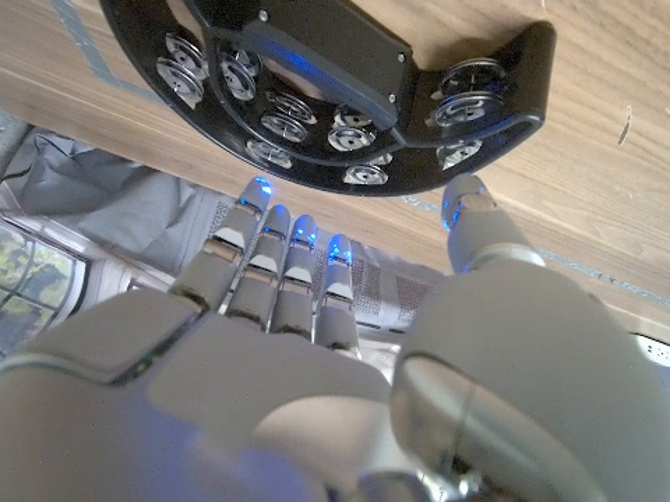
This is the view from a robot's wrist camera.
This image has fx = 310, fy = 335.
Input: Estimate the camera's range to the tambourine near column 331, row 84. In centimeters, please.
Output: 15.8
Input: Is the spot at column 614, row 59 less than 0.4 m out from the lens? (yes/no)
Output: yes
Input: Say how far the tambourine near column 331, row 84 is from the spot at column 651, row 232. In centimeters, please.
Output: 34.7
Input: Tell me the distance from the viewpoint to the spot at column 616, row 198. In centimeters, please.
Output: 27.3
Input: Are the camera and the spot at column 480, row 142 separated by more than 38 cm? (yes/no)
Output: no
